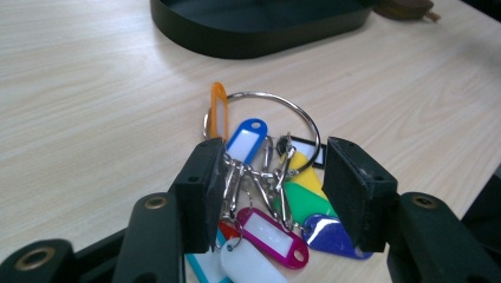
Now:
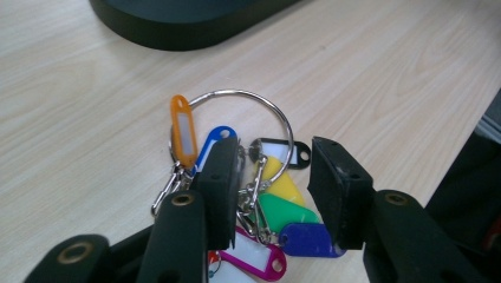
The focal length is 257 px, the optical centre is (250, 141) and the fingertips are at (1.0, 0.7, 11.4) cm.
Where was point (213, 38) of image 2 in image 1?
[251, 51]
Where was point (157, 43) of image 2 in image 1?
[202, 48]
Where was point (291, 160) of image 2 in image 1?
[316, 158]
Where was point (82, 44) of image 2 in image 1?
[137, 42]
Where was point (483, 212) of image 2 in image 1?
out of view
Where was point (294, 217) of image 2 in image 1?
[320, 209]
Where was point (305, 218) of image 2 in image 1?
[330, 212]
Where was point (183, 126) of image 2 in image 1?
[219, 112]
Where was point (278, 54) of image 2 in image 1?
[308, 73]
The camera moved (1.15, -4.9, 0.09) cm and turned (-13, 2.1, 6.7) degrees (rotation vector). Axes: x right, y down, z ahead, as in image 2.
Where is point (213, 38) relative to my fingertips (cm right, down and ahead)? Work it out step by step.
In image 1: (251, 51)
Lens distortion: small
Without the rotation = (251, 51) rotated by (13, -2.1, -6.7) degrees = (226, -20)
Parallax in y = -20 − 38 = -58 px
Pixels from centre = -20 − 141 = -161 px
Depth = (focal length × move down − pixels from centre × move ahead) ÷ parallax = (257 × (-4.9) − (-161) × 0.09) ÷ (-58) = (-1259.3 − (-14.49)) ÷ (-58) = -1244.81 ÷ (-58) = 21.5 cm
Right of the camera ≈ -3.2 cm
Down from the camera ≈ -8.8 cm
Offset = (right, down, depth) − fingertips = (-3.2, -8.8, 21.5) − (1.0, 0.7, 11.4) = (-4.2, -9.5, 10.1) cm
Between the fingers? no
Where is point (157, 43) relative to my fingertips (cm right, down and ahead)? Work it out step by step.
In image 1: (202, 48)
Lens distortion: small
Without the rotation = (202, 48) rotated by (13, -2.1, -6.7) degrees = (170, -18)
Parallax in y = -18 − 43 = -61 px
Pixels from centre = -18 − 141 = -159 px
Depth = (focal length × move down − pixels from centre × move ahead) ÷ parallax = (257 × (-4.9) − (-159) × 0.09) ÷ (-61) = (-1259.3 − (-14.31)) ÷ (-61) = -1244.99 ÷ (-61) = 20.4 cm
Right of the camera = (x − centre x) × depth ÷ focal length = (157 − 250) × 20.4 ÷ 257 = -7.4 cm
Down from the camera = (y − centre y) × depth ÷ focal length = (43 − 141) × 20.4 ÷ 257 = -7.8 cm
Offset = (right, down, depth) − fingertips = (-7.4, -7.8, 20.4) − (1.0, 0.7, 11.4) = (-8.4, -8.5, 9.0) cm
Between the fingers? no
